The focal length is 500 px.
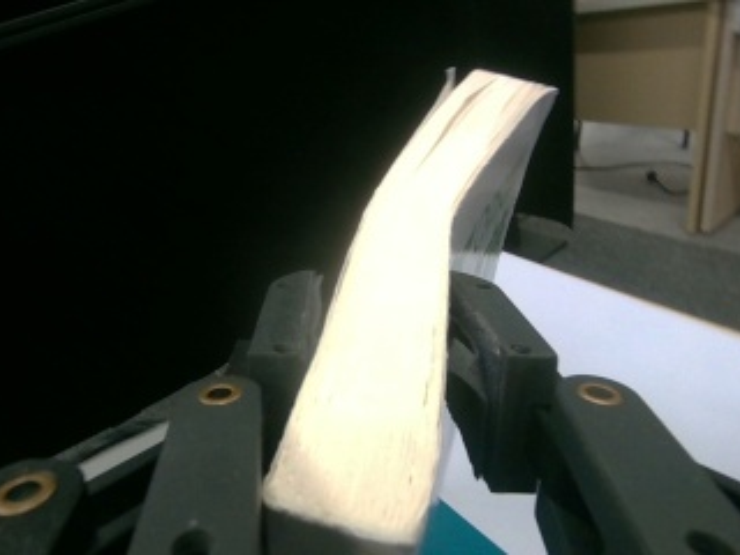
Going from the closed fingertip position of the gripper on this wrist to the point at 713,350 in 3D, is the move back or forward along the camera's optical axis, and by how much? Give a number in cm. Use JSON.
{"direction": "forward", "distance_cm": 31.1}

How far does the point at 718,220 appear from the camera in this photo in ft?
5.368

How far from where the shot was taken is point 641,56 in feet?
4.858

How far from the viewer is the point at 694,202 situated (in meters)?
1.607

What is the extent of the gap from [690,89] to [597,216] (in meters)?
0.510

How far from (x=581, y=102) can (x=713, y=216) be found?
1.742 feet

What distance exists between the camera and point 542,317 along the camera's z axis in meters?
0.502

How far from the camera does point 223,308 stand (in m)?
1.248

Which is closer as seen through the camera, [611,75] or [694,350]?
[694,350]

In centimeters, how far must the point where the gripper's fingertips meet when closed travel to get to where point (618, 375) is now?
37.6

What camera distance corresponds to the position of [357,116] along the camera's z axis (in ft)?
4.351

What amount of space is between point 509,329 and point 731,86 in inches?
65.13

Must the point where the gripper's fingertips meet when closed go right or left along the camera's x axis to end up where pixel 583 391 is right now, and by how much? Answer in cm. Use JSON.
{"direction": "right", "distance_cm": 3.0}

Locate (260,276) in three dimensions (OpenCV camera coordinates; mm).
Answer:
(-287, -3, 1290)

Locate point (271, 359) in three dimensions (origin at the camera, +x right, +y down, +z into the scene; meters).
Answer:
(-0.015, 0.012, 0.075)

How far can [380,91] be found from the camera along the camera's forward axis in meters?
1.340

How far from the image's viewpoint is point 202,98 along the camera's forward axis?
1064mm

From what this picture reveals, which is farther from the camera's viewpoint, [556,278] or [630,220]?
[630,220]

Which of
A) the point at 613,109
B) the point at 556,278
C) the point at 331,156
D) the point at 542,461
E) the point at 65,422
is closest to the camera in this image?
the point at 542,461

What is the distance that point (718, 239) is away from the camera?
5.185 feet

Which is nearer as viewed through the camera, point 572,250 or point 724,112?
point 724,112

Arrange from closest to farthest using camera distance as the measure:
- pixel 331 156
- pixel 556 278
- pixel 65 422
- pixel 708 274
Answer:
pixel 556 278
pixel 65 422
pixel 331 156
pixel 708 274

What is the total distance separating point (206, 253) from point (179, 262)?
0.069m

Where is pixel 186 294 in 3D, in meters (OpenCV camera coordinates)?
(-0.439, 0.041, 1.170)

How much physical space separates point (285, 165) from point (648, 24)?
3.497 feet

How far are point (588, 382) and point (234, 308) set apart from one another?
1.253 m

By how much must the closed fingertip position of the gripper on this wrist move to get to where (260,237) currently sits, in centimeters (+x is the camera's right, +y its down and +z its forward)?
(-27.9, -10.9, 114.3)
